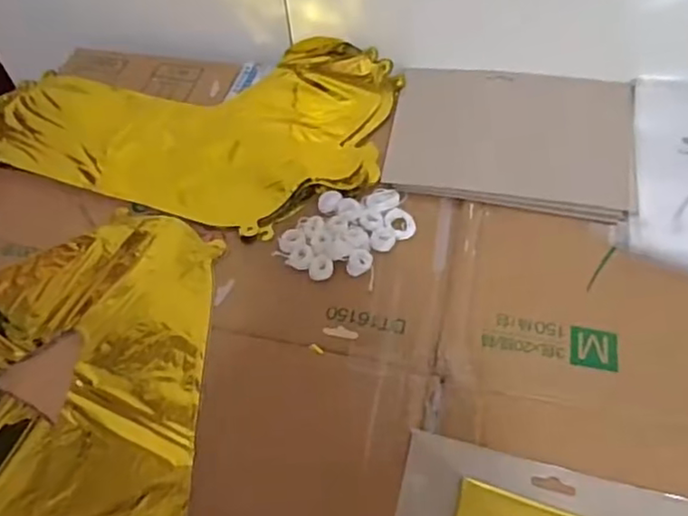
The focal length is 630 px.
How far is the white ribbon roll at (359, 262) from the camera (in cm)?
52.2
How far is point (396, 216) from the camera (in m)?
0.539
